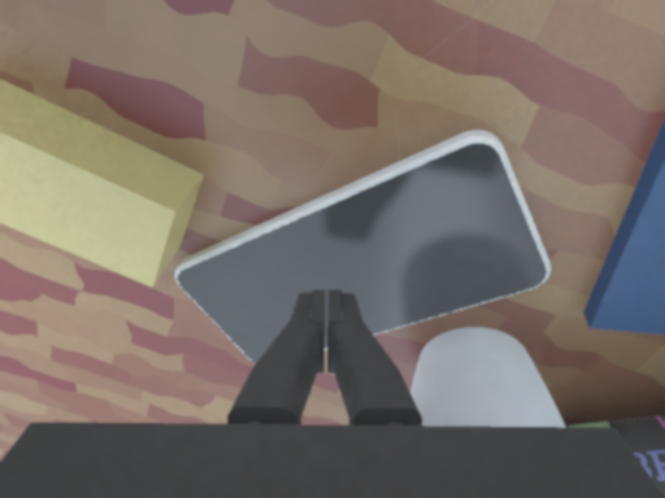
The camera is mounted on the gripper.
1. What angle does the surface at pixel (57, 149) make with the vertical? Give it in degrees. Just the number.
1
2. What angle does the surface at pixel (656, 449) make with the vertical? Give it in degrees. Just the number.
7
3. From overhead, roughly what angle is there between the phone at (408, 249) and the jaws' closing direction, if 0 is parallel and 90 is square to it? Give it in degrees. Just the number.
32
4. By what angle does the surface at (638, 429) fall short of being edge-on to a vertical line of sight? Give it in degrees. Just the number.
29
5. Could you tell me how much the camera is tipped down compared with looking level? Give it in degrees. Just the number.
52
